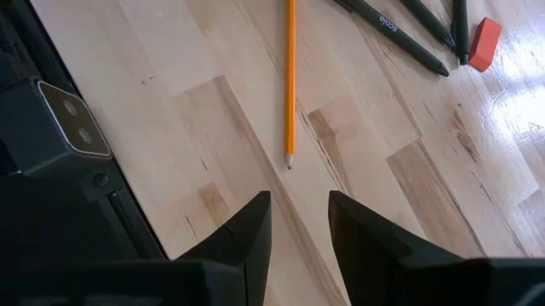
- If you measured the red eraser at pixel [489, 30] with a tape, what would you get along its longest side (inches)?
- 2.0 inches
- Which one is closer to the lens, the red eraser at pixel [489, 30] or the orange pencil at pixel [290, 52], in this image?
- the orange pencil
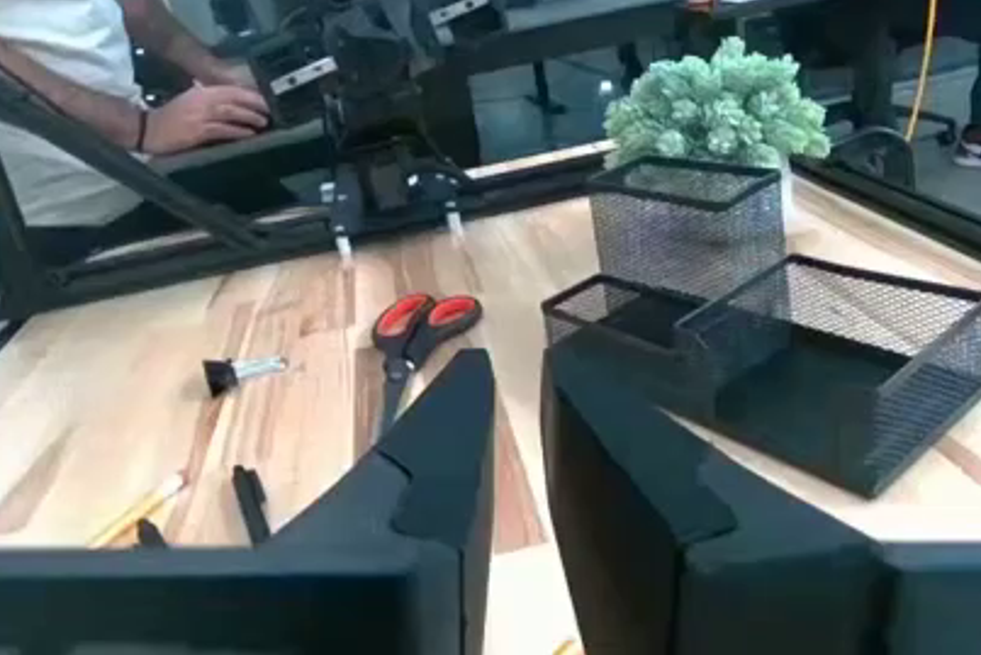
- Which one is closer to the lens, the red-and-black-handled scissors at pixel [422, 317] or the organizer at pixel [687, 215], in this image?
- the organizer
